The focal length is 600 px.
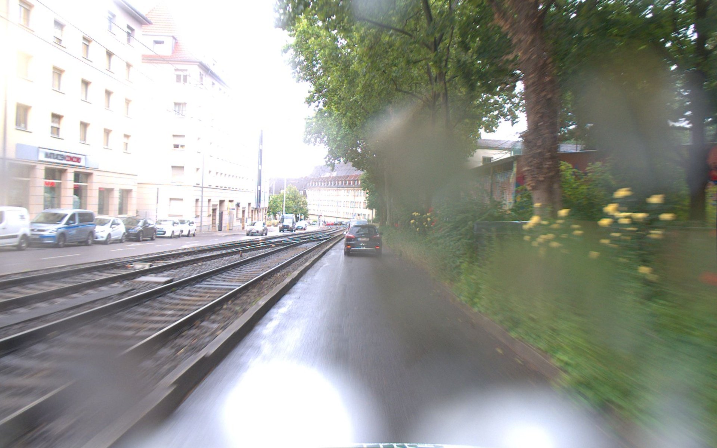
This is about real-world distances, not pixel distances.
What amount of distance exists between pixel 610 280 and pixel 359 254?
22.5 metres

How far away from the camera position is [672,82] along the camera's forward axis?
1897 cm

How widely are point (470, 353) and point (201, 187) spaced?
5588cm

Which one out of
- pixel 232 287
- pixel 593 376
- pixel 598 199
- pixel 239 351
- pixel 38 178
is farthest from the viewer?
pixel 38 178

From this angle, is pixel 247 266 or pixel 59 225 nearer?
pixel 247 266

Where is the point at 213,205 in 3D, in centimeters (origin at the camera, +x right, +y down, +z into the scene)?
(-1676, -153, 6713)

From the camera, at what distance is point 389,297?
13898 millimetres

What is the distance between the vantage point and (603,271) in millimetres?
7974

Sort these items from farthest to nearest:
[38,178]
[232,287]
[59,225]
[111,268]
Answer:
[38,178] > [59,225] > [111,268] > [232,287]

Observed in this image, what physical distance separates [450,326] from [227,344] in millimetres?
4063

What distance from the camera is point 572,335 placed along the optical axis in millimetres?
6514

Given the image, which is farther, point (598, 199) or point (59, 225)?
point (59, 225)

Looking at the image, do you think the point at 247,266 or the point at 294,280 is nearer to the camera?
the point at 294,280

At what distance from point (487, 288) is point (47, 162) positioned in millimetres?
34626

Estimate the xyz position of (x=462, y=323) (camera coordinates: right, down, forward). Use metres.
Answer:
(1.69, 1.70, 10.42)

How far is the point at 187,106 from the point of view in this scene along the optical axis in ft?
190

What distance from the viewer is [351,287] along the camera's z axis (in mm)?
15702

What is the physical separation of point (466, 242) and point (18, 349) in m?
10.5

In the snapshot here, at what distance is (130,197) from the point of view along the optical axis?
166 feet

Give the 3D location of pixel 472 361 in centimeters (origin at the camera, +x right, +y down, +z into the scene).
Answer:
(139, 171, 770)

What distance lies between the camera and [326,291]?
48.4 feet

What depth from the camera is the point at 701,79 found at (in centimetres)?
1709

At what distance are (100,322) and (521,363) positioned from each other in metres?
6.29
